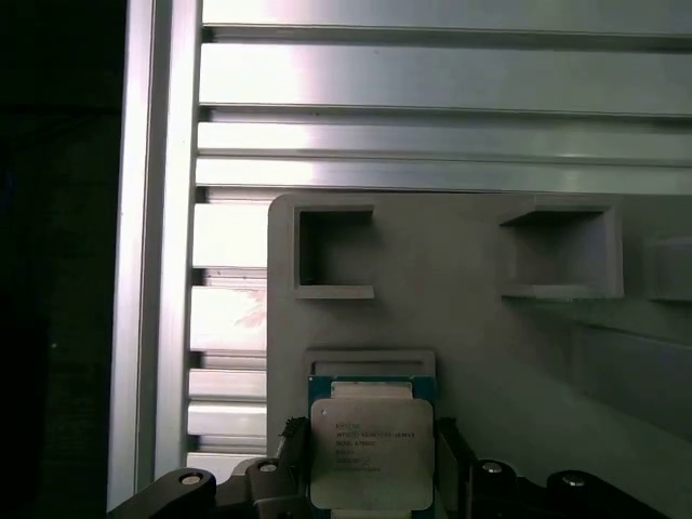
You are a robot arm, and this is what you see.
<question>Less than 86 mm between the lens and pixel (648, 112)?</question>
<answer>no</answer>
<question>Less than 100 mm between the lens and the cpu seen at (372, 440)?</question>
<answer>no</answer>
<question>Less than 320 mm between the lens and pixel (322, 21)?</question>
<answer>yes</answer>
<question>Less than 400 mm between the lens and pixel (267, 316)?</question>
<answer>yes</answer>
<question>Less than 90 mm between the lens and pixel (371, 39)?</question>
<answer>no</answer>
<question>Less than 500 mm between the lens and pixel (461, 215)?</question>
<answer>yes</answer>
